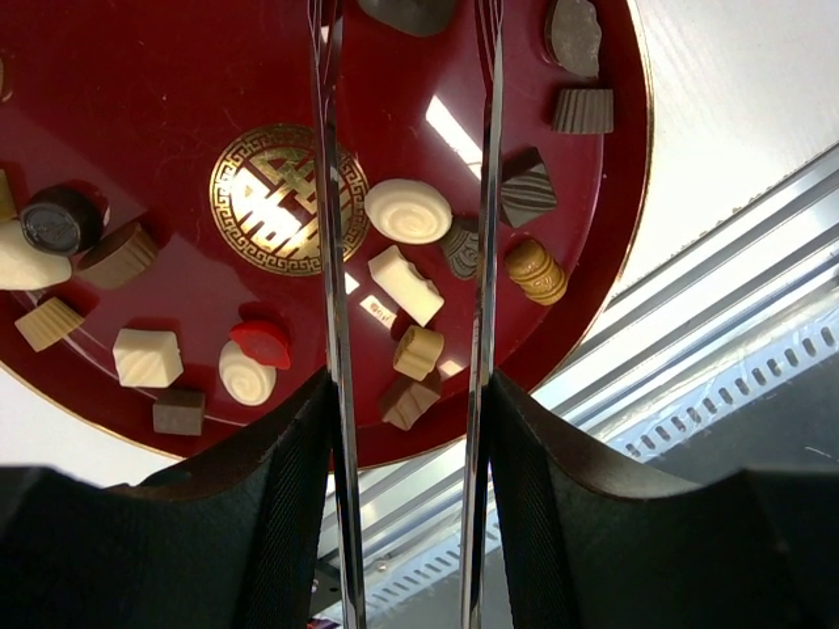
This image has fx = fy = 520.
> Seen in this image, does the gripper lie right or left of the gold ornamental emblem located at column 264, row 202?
right
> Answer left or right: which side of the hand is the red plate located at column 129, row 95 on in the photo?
left
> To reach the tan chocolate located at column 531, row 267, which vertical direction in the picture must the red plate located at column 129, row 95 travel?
down
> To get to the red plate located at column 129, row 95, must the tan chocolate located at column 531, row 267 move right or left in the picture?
left
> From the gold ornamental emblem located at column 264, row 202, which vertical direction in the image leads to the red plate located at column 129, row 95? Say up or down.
up
